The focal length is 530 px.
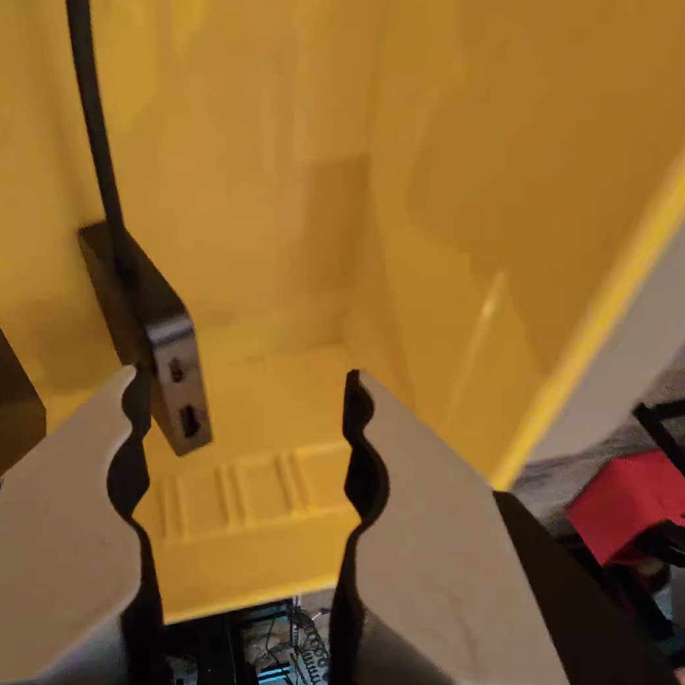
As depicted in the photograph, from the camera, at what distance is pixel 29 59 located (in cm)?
13.4

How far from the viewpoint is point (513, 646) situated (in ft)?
0.22

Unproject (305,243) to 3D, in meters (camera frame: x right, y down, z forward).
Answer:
(-0.015, -0.034, 0.201)

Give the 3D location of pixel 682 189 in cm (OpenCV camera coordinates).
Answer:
(4.9, -2.1, 9.4)

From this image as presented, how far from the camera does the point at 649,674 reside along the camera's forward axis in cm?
6.6

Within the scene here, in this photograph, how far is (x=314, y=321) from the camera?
0.23m

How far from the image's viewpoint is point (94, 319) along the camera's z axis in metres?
0.19

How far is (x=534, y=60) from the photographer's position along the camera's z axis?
0.375 ft

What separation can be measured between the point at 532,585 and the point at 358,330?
15.1 cm

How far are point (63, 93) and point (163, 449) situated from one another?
0.395ft

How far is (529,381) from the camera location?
0.13 m

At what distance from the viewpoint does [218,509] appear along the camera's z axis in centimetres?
18.3

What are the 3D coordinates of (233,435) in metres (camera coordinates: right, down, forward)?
(-0.044, 0.038, 0.204)

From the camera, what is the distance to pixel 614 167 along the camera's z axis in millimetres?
102
